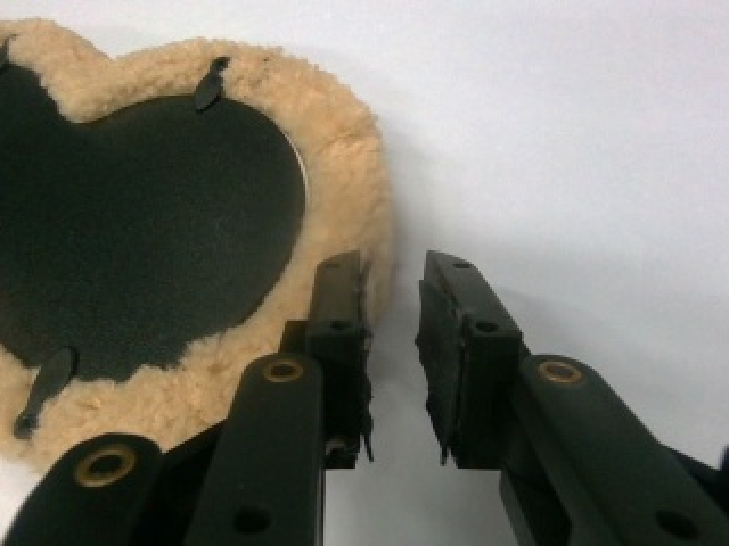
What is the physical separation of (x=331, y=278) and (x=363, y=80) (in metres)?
0.115

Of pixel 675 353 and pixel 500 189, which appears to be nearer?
pixel 675 353

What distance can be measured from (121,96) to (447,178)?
10.3cm

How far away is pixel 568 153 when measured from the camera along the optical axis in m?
0.154

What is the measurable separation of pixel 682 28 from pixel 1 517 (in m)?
0.254

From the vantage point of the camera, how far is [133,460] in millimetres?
55

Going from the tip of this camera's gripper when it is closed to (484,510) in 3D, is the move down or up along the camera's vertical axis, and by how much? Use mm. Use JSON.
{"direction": "down", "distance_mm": 47}

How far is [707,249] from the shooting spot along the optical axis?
0.441 ft

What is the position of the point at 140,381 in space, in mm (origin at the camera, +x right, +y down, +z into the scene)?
(-49, 23, 105)

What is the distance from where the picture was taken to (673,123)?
15.4 centimetres

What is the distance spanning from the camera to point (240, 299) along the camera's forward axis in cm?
11.3

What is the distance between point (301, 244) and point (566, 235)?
2.97 inches

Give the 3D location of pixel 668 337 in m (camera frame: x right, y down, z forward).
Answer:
(0.075, 0.016, 0.125)

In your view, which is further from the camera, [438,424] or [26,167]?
[26,167]

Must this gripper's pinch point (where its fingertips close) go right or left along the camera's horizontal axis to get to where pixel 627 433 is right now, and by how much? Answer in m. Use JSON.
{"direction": "right", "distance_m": 0.027}

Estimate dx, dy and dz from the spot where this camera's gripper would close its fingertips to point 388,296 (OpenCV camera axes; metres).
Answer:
(0.003, 0.000, 0.026)

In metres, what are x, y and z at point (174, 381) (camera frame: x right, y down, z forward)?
(-0.040, 0.023, 0.103)

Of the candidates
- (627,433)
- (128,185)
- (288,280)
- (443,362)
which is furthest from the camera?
(128,185)

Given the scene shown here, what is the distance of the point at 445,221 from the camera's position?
0.148 m

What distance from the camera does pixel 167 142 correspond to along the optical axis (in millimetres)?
140

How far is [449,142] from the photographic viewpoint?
16.1 centimetres

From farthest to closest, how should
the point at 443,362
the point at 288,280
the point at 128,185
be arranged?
the point at 128,185 → the point at 288,280 → the point at 443,362

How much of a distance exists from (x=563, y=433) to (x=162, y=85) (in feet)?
0.475

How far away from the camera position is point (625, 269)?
0.441 ft

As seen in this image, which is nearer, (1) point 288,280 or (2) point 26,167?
(1) point 288,280

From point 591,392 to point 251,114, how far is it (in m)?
0.114

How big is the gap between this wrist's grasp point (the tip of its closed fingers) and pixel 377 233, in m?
0.016
